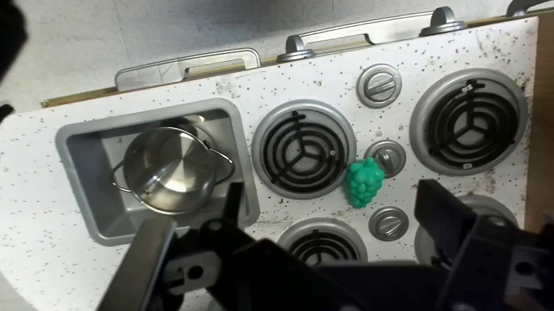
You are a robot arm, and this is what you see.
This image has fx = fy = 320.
Prompt: Tell me if the surface at 539,249 is farther away than the surface at 72,50.
Response: No.

Prompt: For this image, is the surface at 479,187 less than 37 in away from the camera?
Response: Yes.

Prompt: depth check: the surface at 190,198 beyond the surface at 398,47?
Response: Yes.

Prompt: How far does the camera sit from the surface at 164,64? Give it in inches.
Response: 20.6 in or so.

